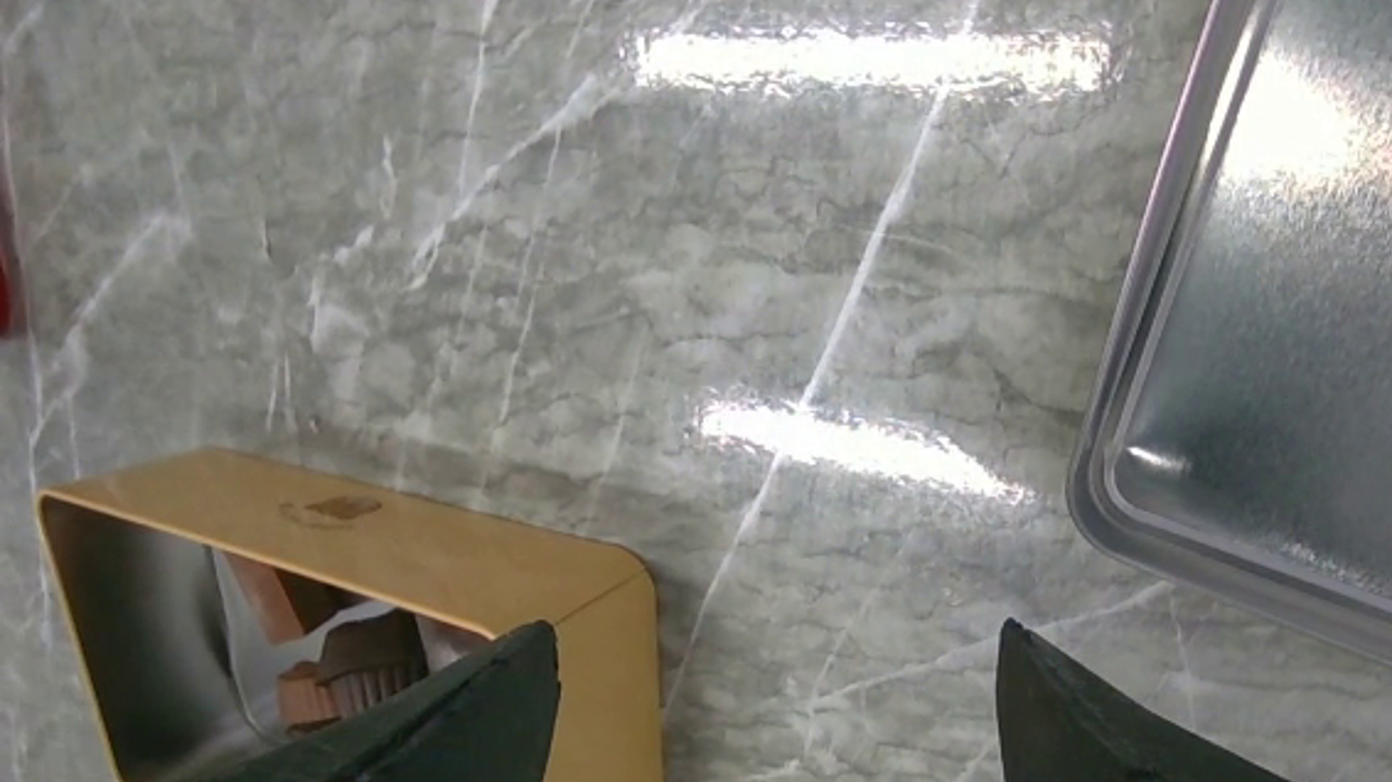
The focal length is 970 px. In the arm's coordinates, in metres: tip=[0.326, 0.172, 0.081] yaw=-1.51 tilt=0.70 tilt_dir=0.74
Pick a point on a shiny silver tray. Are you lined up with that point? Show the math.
Shiny silver tray: at (1331, 429)
Spot straight below the gripper: (935, 517)
Gap right in the image ≈ 0.071 m
Gap up in the image ≈ 0.027 m
Image right, in the arm's axes = (cos(yaw), sin(yaw)) = (cos(-1.51), sin(-1.51)) = (0.061, -0.998)
Image up, in the arm's axes = (-sin(yaw), cos(yaw)) = (0.998, 0.061)
Move = gap right × image right + gap up × image up = 0.071 × (0.061, -0.998) + 0.027 × (0.998, 0.061) = (0.031, -0.069) m
Target = tip + move = (0.326, 0.172) + (0.031, -0.069) = (0.357, 0.103) m
Distance to move = √(0.031² + (-0.069)²) = 0.076 m
Lined up (within 0.02 m)? 0.076 ≥ 0.02, so no
